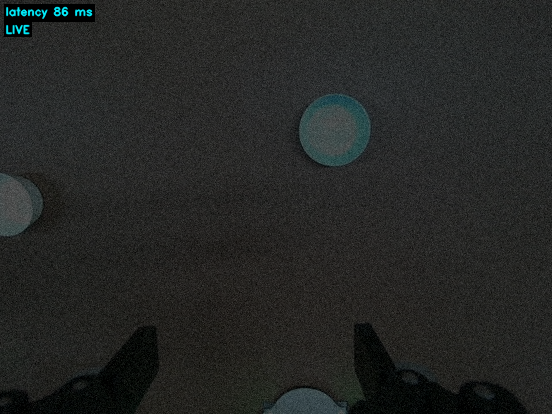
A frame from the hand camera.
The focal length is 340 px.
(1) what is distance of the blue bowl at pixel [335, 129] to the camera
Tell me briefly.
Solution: Looks like 60.3 cm.
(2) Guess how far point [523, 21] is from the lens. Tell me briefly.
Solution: That's 55.7 cm.
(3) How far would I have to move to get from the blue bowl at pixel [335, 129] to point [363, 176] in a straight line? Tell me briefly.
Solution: I'd say 10.3 cm.
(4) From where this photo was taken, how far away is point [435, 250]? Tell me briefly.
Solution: Roughly 64.9 cm from the viewpoint.
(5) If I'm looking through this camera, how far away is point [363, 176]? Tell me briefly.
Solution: Around 62.6 cm.
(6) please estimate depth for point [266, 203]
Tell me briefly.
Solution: Its depth is about 64.4 cm.
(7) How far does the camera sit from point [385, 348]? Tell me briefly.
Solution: Estimated at 70.0 cm.
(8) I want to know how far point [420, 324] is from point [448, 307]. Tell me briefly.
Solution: Looks like 6.7 cm.
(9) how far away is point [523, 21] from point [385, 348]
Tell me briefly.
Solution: 65.3 cm
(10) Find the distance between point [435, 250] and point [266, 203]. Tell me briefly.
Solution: Around 34.3 cm.
